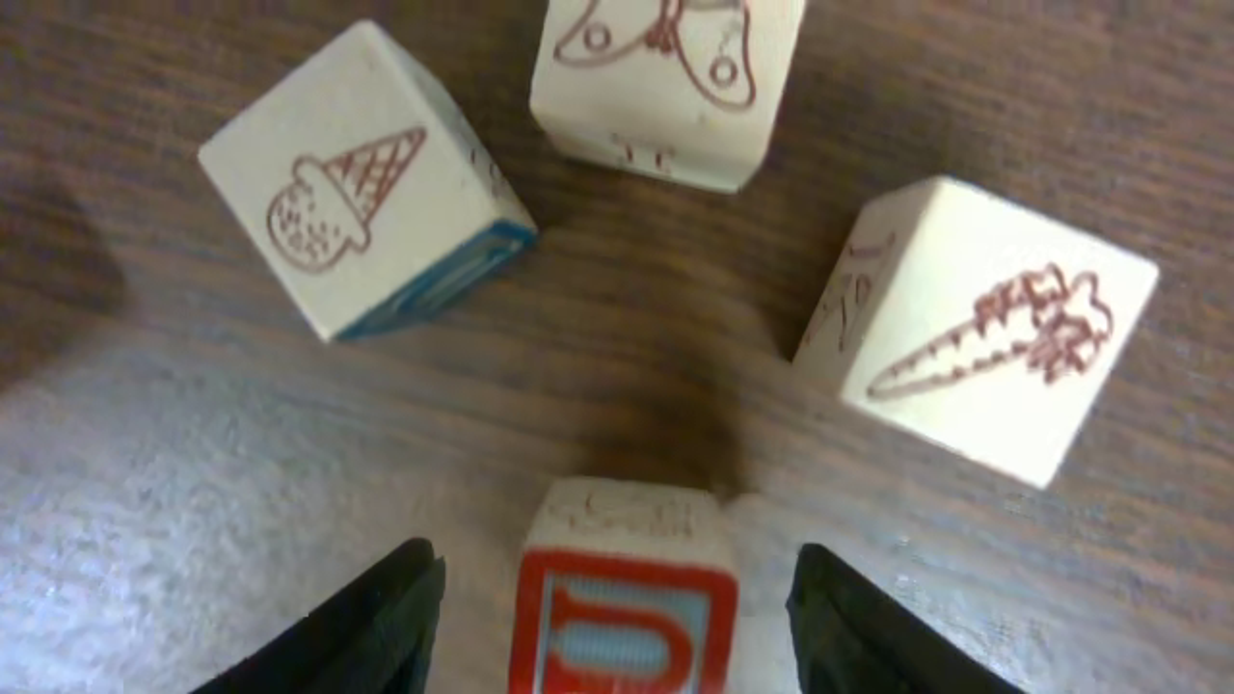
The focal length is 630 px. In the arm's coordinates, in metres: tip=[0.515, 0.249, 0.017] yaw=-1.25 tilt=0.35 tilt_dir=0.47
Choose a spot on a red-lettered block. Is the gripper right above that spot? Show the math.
Red-lettered block: at (625, 598)
Spot straight below the gripper: (610, 574)
Offset right in the picture ≈ 0.003 m
Offset up in the picture ≈ 0.001 m
Picture right, in the arm's axes = (cos(yaw), sin(yaw)) = (cos(-1.25), sin(-1.25)) = (0.315, -0.949)
Picture up, in the arm's axes = (-sin(yaw), cos(yaw)) = (0.949, 0.315)
Move = offset right × picture right + offset up × picture up = 0.003 × (0.315, -0.949) + 0.001 × (0.949, 0.315) = (0.002, -0.003) m
Goal = tip + move = (0.515, 0.249) + (0.002, -0.003) = (0.517, 0.246) m
Distance to move = √(0.002² + (-0.003)²) = 0.004 m
Lined up (within 0.02 m)? 0.004 < 0.02, so yes
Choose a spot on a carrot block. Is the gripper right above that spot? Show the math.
Carrot block: at (984, 317)
Spot straight below the gripper: (610, 574)
Offset right in the picture ≈ 0.048 m
Offset up in the picture ≈ 0.040 m
Picture right, in the arm's axes = (cos(yaw), sin(yaw)) = (cos(-1.25), sin(-1.25)) = (0.315, -0.949)
Picture up, in the arm's axes = (-sin(yaw), cos(yaw)) = (0.949, 0.315)
Move = offset right × picture right + offset up × picture up = 0.048 × (0.315, -0.949) + 0.040 × (0.949, 0.315) = (0.053, -0.033) m
Goal = tip + move = (0.515, 0.249) + (0.053, -0.033) = (0.568, 0.216) m
Distance to move = √(0.053² + (-0.033)²) = 0.062 m
Lined up (within 0.02 m)? 0.062 ≥ 0.02, so no
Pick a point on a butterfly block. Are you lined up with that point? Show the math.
Butterfly block: at (664, 70)
Spot straight below the gripper: (610, 574)
Offset right in the picture ≈ 0.007 m
Offset up in the picture ≈ 0.071 m
Picture right, in the arm's axes = (cos(yaw), sin(yaw)) = (cos(-1.25), sin(-1.25)) = (0.315, -0.949)
Picture up, in the arm's axes = (-sin(yaw), cos(yaw)) = (0.949, 0.315)
Move = offset right × picture right + offset up × picture up = 0.007 × (0.315, -0.949) + 0.071 × (0.949, 0.315) = (0.070, 0.016) m
Goal = tip + move = (0.515, 0.249) + (0.070, 0.016) = (0.585, 0.265) m
Distance to move = √(0.070² + 0.016²) = 0.072 m
Lined up (within 0.02 m)? 0.072 ≥ 0.02, so no
